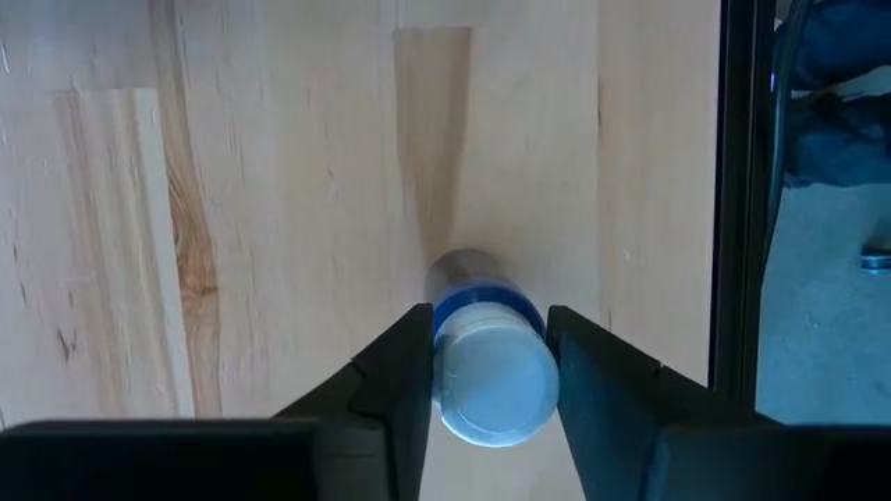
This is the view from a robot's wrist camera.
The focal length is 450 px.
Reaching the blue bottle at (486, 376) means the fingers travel 0.2 centimeters left, 0.1 centimeters down and 1.7 centimeters back.
